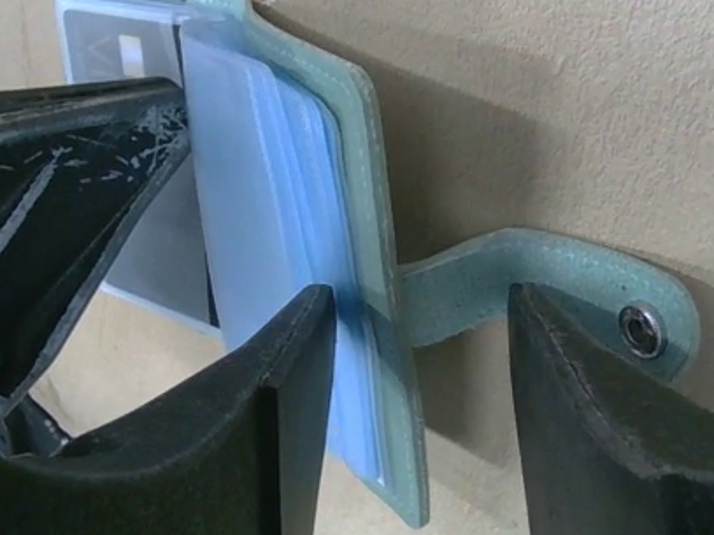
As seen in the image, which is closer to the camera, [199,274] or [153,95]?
[153,95]

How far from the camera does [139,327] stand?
28.6 cm

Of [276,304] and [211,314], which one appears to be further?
[211,314]

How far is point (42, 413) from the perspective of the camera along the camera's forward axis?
1.302 ft

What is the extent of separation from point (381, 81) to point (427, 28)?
0.056 feet

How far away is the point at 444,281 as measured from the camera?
0.508 ft

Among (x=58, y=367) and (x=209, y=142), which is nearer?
(x=209, y=142)

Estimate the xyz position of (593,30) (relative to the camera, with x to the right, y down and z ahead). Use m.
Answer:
(0.039, -0.039, 0.120)

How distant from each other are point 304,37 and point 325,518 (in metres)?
0.15

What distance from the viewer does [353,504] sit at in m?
0.23

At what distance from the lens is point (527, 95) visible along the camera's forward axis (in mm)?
134

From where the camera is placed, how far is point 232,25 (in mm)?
175

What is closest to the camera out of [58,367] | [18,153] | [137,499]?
[137,499]

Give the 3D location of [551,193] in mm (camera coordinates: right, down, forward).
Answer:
(36, -14, 138)

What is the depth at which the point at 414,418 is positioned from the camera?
6.39 inches

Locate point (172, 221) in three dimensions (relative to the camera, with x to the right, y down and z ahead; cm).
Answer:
(-5.0, -1.3, 21.3)

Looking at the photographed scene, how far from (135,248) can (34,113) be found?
72 mm

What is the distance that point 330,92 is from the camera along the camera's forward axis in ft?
0.47

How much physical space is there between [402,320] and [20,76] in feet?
0.65

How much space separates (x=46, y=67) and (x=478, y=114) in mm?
180

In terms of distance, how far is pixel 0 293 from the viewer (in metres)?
0.17

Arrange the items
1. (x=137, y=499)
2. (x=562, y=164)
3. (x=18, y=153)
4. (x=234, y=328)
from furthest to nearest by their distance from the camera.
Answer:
1. (x=234, y=328)
2. (x=18, y=153)
3. (x=562, y=164)
4. (x=137, y=499)

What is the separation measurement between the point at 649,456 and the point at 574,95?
78 millimetres
